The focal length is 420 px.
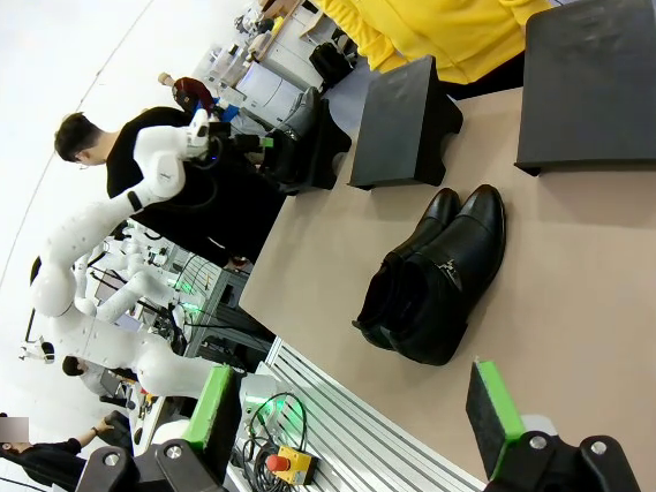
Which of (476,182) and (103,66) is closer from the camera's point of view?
(476,182)

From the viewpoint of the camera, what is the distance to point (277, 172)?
3.590ft

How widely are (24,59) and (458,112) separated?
549.5 centimetres

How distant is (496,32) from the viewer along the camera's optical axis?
0.771 m

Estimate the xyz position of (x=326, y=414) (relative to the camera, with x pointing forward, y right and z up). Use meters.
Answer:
(0.909, -0.004, -0.387)

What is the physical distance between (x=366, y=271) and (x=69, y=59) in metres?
5.280

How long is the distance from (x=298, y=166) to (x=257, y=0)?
490.3 cm

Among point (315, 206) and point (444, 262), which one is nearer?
point (444, 262)

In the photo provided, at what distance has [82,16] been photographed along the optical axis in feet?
13.320

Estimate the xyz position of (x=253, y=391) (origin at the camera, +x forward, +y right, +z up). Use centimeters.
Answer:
(112.6, -21.5, -41.1)

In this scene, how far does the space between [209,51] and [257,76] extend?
137.2 centimetres

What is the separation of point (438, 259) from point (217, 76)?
18.180 feet

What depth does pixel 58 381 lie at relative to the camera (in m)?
3.911

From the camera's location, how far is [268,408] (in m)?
1.087

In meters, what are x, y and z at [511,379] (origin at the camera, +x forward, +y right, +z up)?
(0.442, 0.215, -0.157)

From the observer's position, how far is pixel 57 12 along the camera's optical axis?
387.0 centimetres

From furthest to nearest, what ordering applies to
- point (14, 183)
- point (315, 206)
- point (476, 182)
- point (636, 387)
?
point (14, 183) → point (315, 206) → point (476, 182) → point (636, 387)

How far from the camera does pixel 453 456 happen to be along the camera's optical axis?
452 mm

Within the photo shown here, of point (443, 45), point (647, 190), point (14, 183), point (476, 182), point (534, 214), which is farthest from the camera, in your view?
point (14, 183)

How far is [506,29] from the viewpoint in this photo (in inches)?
29.79

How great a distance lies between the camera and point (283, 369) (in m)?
1.155

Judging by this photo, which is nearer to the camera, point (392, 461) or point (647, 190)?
point (647, 190)

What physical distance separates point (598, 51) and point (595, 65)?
0.069 ft
